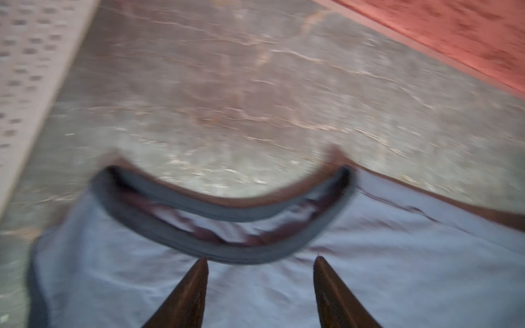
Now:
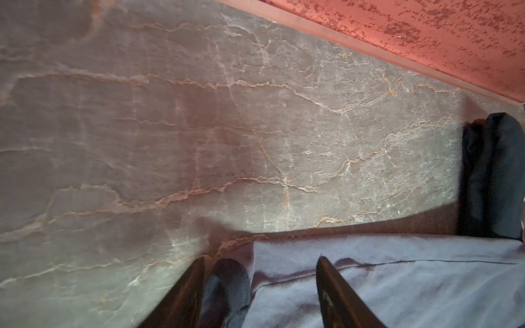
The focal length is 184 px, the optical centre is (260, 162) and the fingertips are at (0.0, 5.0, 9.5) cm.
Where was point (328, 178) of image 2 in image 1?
[414, 150]
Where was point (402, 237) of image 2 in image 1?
[469, 214]
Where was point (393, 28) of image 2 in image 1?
[492, 55]
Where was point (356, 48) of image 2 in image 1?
[452, 66]
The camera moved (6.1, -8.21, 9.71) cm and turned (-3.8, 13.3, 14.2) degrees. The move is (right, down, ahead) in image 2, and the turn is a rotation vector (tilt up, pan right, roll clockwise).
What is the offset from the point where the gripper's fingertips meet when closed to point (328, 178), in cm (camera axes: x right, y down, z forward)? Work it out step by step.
In image 1: (414, 150)
Lens distortion: small
With the camera's turn undone = (414, 150) rotated by (3.8, -13.3, -14.2) degrees = (346, 112)
Disparity in y = 112 − 178 = -66 px
Pixels from centre = 112 − 162 = -50 px
Depth = (focal length × move down − pixels from centre × move ahead) / disparity = (184 × (-8.21) − (-50) × 9.71) / (-66) = (-1510.64 − (-485.5)) / (-66) = -1025.14 / (-66) = 15.5 cm
Right of the camera = (x − centre x) × depth / focal length = (328 − 260) × 15.5 / 184 = 5.7 cm
Down from the camera = (y − centre y) × depth / focal length = (178 − 162) × 15.5 / 184 = 1.3 cm
From the fingertips = (right, down, depth) − fingertips = (5.7, 1.3, 15.5) − (0.0, 5.0, 9.5) = (5.7, -3.7, 6.0) cm
If I closed now, would that point be between the fingertips? no
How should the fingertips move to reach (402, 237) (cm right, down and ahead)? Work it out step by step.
In image 1: (469, 214)
Lens distortion: small
With the camera's turn undone = (469, 214) rotated by (3.8, -13.3, -14.2) degrees = (393, 155)
Disparity in y = 155 − 237 = -82 px
Pixels from centre = 155 − 162 = -7 px
Depth = (focal length × move down − pixels from centre × move ahead) / disparity = (184 × (-8.21) − (-7) × 9.71) / (-82) = (-1510.64 − (-67.97)) / (-82) = -1442.67 / (-82) = 17.6 cm
Right of the camera ≈ 13.6 cm
Down from the camera ≈ 6.8 cm
From the fingertips = (right, down, depth) − fingertips = (13.6, 6.8, 17.6) − (0.0, 5.0, 9.5) = (13.6, 1.8, 8.1) cm
If I closed now, would that point be between the fingertips? no
